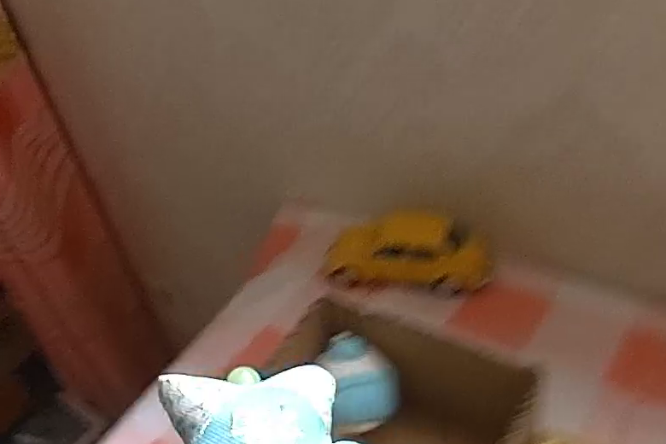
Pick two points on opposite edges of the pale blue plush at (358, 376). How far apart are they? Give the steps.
True span: about 5.3 cm
Opposite edges: (345, 331), (373, 428)
Apparent span = sqrt((373 - 345)^2 + (428 - 331)^2) = 101 px
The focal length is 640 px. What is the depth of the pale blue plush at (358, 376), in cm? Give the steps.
Depth = focal length * true span / apparent span = 640 * 5.3 / 101 = 33.6 cm
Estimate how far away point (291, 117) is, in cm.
49.4
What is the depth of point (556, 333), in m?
0.375
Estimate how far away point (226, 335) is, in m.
0.456
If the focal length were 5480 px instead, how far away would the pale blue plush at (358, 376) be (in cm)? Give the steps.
Depth = focal length * true span / apparent span = 5480 * 5.3 / 101 = 287.6 cm
